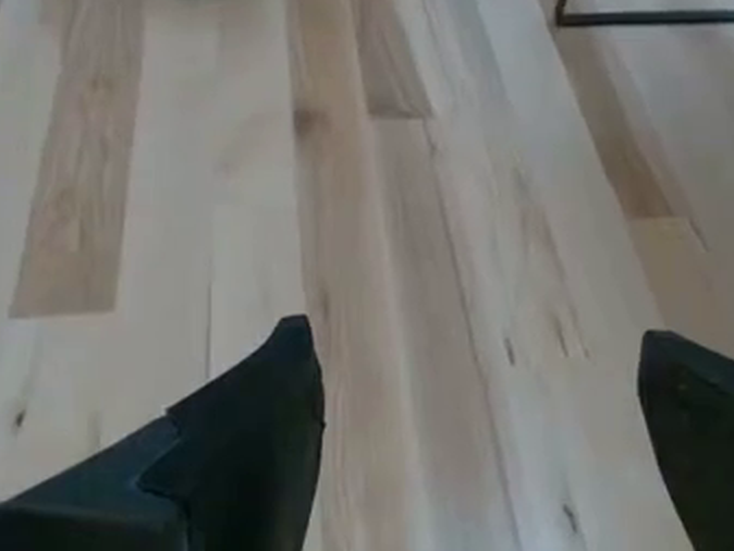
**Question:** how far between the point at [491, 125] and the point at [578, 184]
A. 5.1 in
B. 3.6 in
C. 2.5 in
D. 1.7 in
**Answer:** C

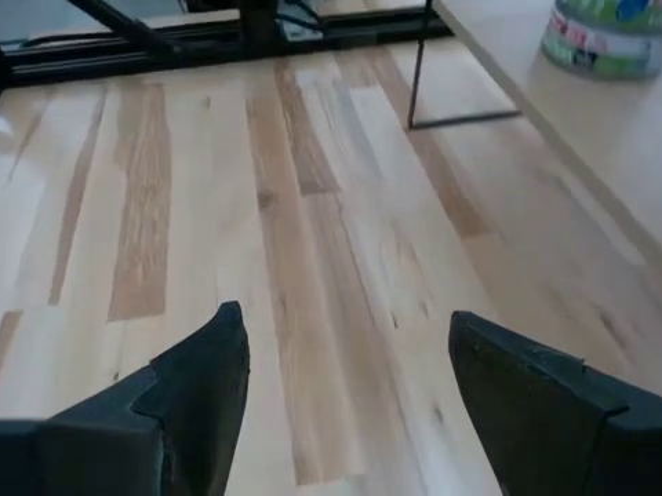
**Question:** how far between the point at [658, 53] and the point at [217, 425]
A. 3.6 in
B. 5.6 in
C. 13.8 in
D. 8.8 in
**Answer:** C

